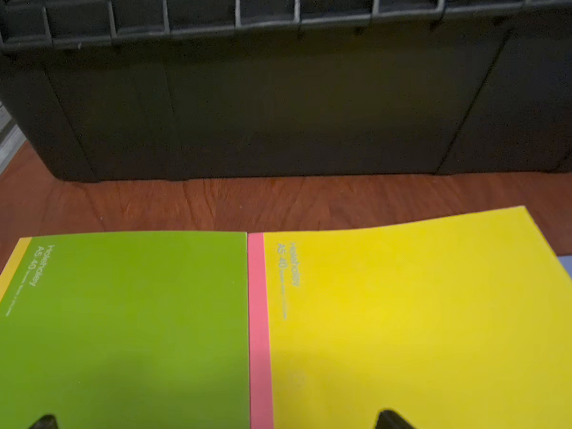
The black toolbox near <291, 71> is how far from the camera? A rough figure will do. Roughly 0.17 metres.
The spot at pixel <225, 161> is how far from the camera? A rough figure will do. Roughly 0.22 metres.
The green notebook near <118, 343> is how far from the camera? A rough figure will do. Roughly 0.14 metres.
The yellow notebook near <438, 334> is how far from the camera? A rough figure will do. Roughly 0.16 metres.
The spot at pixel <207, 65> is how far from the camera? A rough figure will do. Roughly 0.16 metres.
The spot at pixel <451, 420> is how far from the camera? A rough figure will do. Roughly 0.14 metres.
